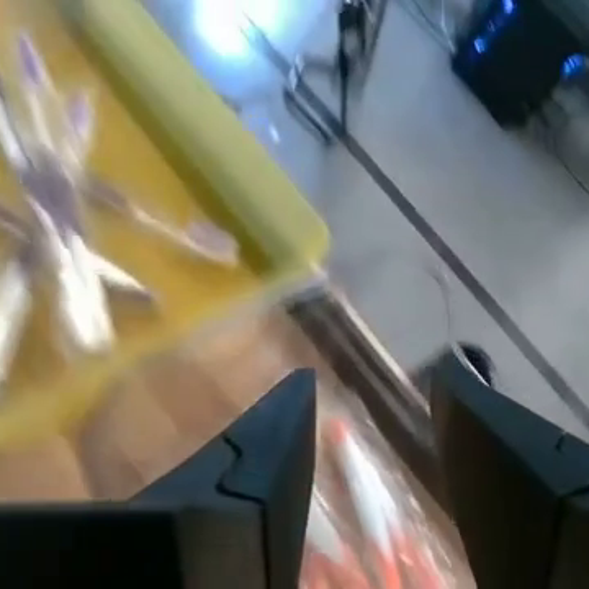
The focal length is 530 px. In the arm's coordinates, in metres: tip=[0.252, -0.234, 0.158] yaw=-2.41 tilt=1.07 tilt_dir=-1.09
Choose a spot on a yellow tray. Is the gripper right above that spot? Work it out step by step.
Yellow tray: pixel (12, 246)
Going straight down, the gripper lands at: (195, 552)
Error right in the image ≈ -0.115 m
Error up in the image ≈ 0.123 m
Image right, in the arm's axes = (cos(yaw), sin(yaw)) = (cos(-2.41), sin(-2.41)) = (-0.744, -0.668)
Image up, in the arm's axes = (-sin(yaw), cos(yaw)) = (0.668, -0.744)
Move = error right * image right + error up * image up = -0.115 * (-0.744, -0.668) + 0.123 * (0.668, -0.744) = (0.168, -0.015) m
Target = tip + move = (0.252, -0.234) + (0.168, -0.015) = (0.420, -0.249) m
Distance to move = sqrt(0.168^2 + (-0.015)^2) = 0.169 m
Lined up (within 0.02 m)? 0.169 >= 0.02, so no
